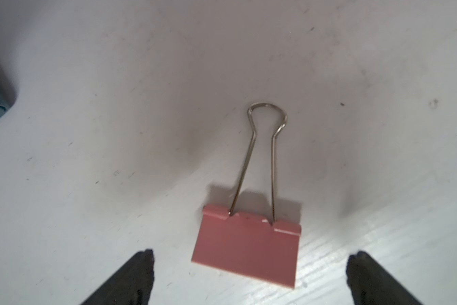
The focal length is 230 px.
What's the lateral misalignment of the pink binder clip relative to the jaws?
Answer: left: 0.3 cm
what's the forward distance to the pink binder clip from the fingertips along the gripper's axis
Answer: 1.9 cm
